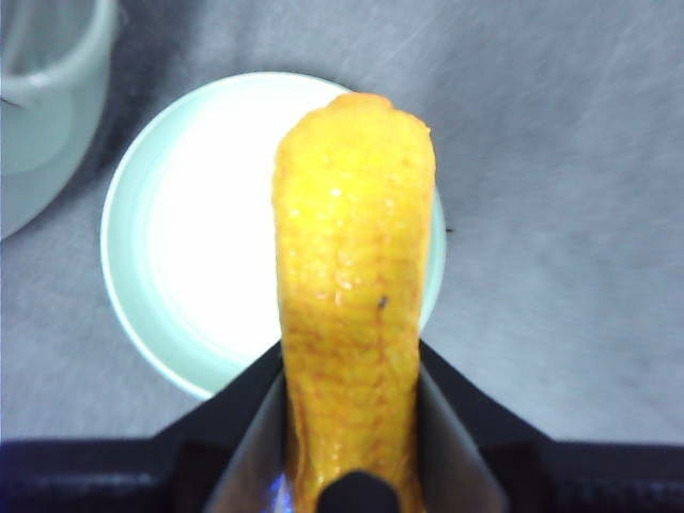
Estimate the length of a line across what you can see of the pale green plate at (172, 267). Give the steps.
Actual span ≈ 17.9 cm
Opposite edges: (163, 373), (245, 75)
Span in pixels = √((245 - 163)² + (373 - 75)²) = 309 px
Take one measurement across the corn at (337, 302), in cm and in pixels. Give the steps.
Actual span ≈ 2.9 cm
Opposite edges: (279, 302), (420, 302)
Span in pixels = 420 - 279 = 141 px
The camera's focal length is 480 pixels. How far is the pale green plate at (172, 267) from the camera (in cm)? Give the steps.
Distance = focal length × actual span / span in pixels = 480 × 17.9 / 309 = 27.8 cm
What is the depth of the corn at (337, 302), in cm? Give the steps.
Distance = focal length × actual span / span in pixels = 480 × 2.9 / 141 = 9.9 cm
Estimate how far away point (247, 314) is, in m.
0.304
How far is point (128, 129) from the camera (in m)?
0.300
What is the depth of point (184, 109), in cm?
28.0
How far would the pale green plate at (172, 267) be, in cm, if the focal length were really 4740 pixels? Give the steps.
Distance = focal length × actual span / span in pixels = 4740 × 17.9 / 309 = 274.6 cm
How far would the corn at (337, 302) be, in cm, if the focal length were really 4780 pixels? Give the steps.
Distance = focal length × actual span / span in pixels = 4780 × 2.9 / 141 = 98.3 cm
